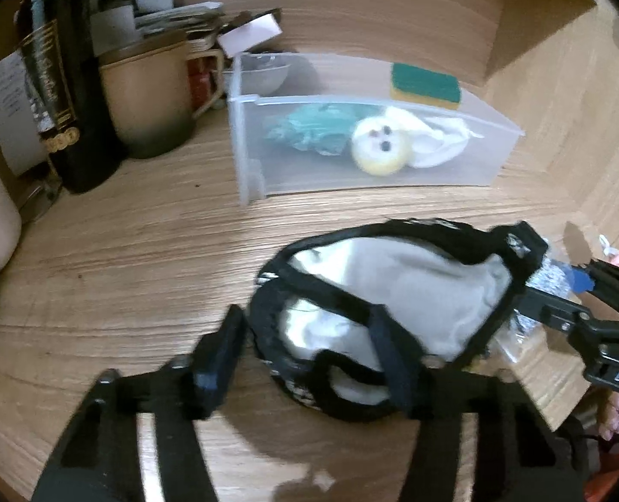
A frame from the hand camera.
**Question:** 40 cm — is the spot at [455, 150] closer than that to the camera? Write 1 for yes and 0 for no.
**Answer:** 1

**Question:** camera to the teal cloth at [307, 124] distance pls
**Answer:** 14.2 cm

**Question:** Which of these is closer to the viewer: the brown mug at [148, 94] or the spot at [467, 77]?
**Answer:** the brown mug at [148, 94]

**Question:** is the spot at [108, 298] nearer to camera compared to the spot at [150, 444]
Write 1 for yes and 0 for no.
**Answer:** 0

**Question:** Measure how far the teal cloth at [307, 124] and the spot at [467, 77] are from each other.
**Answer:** 48.4 cm

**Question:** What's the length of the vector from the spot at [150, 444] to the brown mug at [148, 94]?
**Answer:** 24.2 cm

